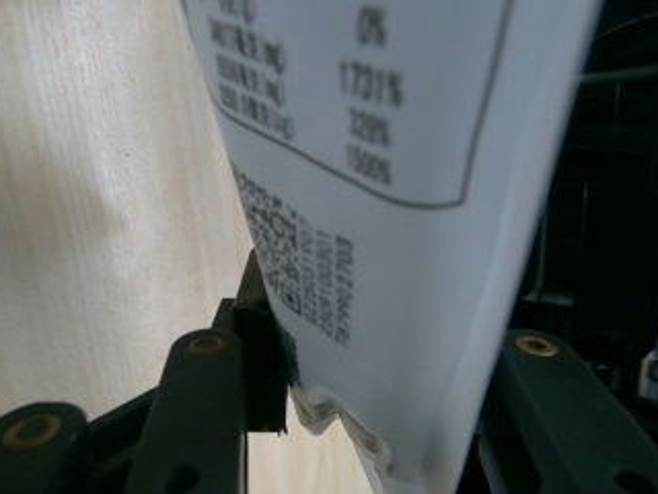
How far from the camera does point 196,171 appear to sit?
19.1cm

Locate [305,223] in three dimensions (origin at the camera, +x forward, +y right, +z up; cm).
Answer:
(5.7, -0.3, 0.3)

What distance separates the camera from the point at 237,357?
2.79 inches

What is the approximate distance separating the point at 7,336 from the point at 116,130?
0.080m

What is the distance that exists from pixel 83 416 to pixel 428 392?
4.8cm

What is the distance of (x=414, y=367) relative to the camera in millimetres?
62

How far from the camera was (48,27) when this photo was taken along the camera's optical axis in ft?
0.462

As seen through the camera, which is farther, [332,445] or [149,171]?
[332,445]

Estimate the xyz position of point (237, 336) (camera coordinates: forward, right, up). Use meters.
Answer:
(0.076, -0.016, -0.015)

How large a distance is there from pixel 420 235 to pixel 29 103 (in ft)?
0.482

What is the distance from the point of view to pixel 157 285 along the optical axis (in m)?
0.182

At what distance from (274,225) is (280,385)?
0.121 ft

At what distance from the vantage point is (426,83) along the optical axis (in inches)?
1.54

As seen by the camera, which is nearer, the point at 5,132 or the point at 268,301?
the point at 268,301

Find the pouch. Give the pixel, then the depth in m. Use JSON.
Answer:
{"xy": [364, 155], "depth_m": 0.046}

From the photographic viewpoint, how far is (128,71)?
0.535ft

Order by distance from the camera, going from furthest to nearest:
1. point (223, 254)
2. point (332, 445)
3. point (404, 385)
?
point (332, 445), point (223, 254), point (404, 385)

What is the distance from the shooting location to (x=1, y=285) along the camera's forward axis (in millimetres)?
138
